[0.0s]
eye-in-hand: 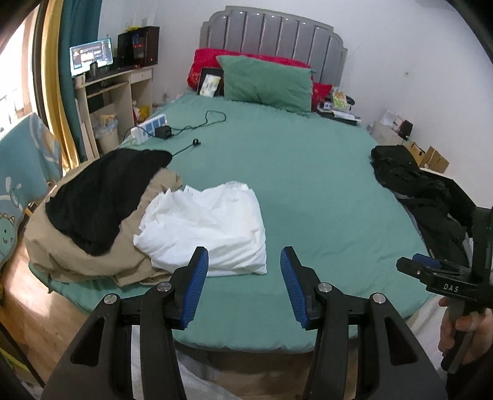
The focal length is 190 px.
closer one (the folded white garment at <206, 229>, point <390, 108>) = the folded white garment at <206, 229>
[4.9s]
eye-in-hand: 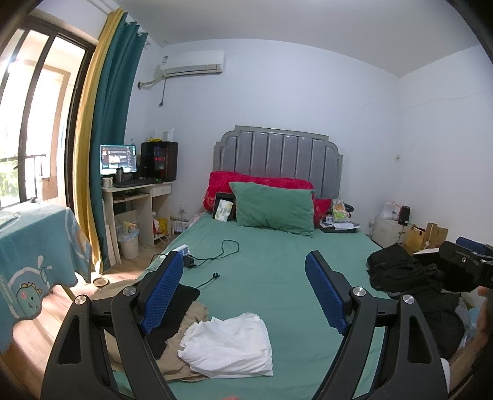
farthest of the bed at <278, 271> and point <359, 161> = point <359, 161>
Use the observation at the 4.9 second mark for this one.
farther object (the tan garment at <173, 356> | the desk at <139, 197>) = the desk
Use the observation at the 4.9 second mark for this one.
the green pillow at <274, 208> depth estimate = 142.6 cm
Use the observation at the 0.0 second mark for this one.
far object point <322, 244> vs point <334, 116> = point <334, 116>
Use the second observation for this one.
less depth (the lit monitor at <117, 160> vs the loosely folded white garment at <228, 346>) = the loosely folded white garment
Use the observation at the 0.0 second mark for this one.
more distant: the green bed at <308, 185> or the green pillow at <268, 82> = the green pillow
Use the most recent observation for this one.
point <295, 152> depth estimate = 194.1 cm
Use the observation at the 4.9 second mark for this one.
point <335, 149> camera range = 188.2 cm
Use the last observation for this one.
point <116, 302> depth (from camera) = 7.0 cm
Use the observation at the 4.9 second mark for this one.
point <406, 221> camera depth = 167.7 cm
